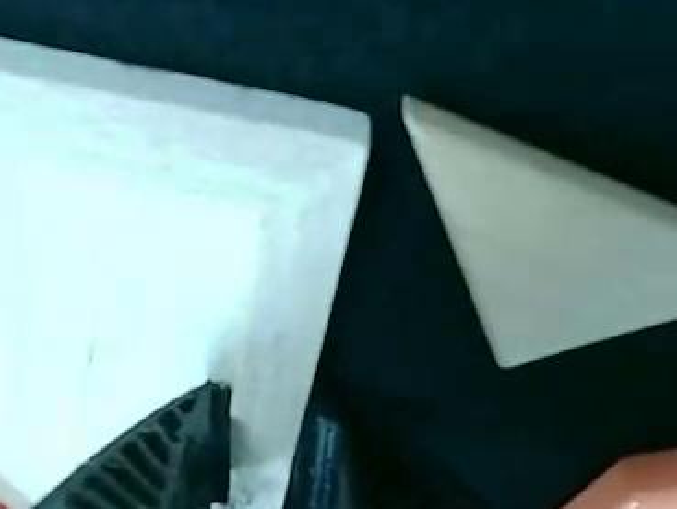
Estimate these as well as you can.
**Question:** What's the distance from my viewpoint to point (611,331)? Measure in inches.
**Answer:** 3.9 in

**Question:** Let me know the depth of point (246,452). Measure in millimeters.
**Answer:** 117 mm

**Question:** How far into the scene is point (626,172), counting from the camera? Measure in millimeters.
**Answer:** 97 mm

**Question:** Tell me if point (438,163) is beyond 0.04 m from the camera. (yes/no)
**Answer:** yes

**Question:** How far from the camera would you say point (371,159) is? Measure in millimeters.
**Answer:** 96 mm

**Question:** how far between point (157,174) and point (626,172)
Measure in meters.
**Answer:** 0.053 m

